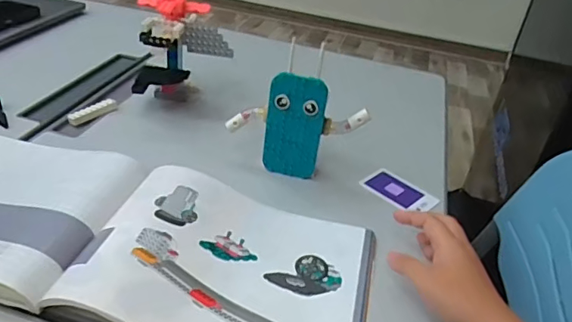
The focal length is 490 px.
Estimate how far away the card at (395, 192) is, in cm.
58.0
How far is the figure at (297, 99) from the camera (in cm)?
55.4
